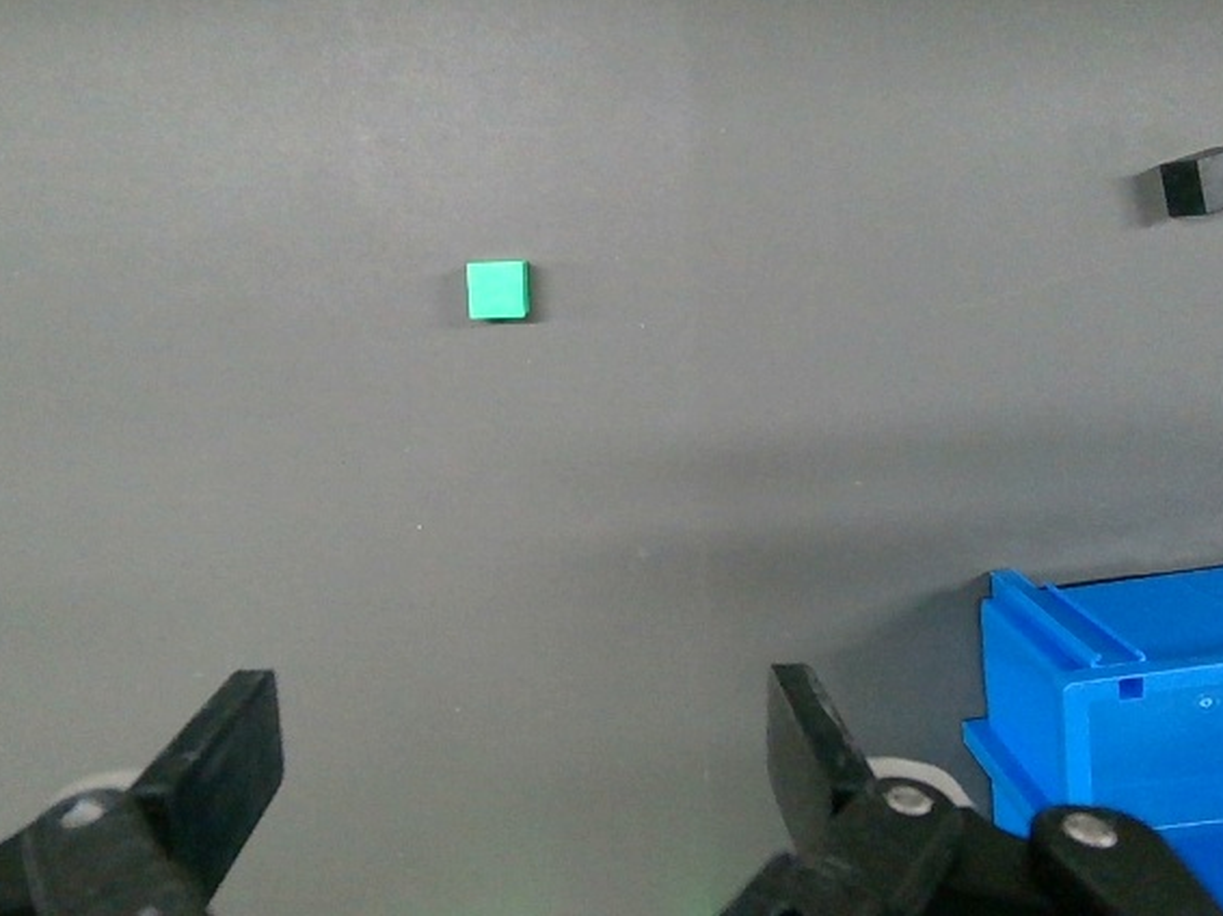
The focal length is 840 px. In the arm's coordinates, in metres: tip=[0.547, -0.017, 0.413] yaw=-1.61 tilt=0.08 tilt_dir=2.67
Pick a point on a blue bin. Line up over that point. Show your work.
Blue bin: at (1122, 683)
Going straight down, the gripper lands at: (585, 400)
Offset right in the picture ≈ 0.297 m
Offset up in the picture ≈ -0.141 m
Picture right, in the arm's axes = (cos(yaw), sin(yaw)) = (cos(-1.61), sin(-1.61)) = (-0.039, -0.999)
Picture up, in the arm's axes = (-sin(yaw), cos(yaw)) = (0.999, -0.039)
Move = offset right · picture right + offset up · picture up = 0.297 · (-0.039, -0.999) + (-0.141) · (0.999, -0.039) = (-0.152, -0.291) m
Target = tip + move = (0.547, -0.017) + (-0.152, -0.291) = (0.395, -0.308) m
Length of the move = √((-0.152)² + (-0.291)²) = 0.328 m
Lined up already (within 0.02 m)? 0.328 ≥ 0.02, so no
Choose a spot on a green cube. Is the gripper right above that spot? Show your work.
Green cube: at (498, 284)
Going straight down, the gripper lands at: (585, 400)
Offset right in the picture ≈ -0.052 m
Offset up in the picture ≈ 0.080 m
Picture right, in the arm's axes = (cos(yaw), sin(yaw)) = (cos(-1.61), sin(-1.61)) = (-0.039, -0.999)
Picture up, in the arm's axes = (-sin(yaw), cos(yaw)) = (0.999, -0.039)
Move = offset right · picture right + offset up · picture up = -0.052 · (-0.039, -0.999) + 0.080 · (0.999, -0.039) = (0.082, 0.049) m
Target = tip + move = (0.547, -0.017) + (0.082, 0.049) = (0.629, 0.032) m
Length of the move = √(0.082² + 0.049²) = 0.096 m
Lined up (within 0.02 m)? 0.096 ≥ 0.02, so no
